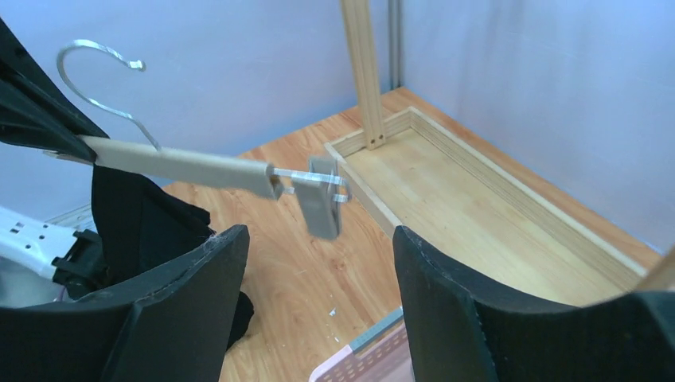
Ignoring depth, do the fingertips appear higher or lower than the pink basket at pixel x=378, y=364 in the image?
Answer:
In the image, the fingertips appear higher than the pink basket at pixel x=378, y=364.
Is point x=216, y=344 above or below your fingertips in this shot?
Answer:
Point x=216, y=344 appears below the fingertips in the shot.
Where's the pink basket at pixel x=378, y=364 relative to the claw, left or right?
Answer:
It's right for the pink basket at pixel x=378, y=364.
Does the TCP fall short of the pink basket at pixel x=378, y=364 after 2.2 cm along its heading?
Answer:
Yes.
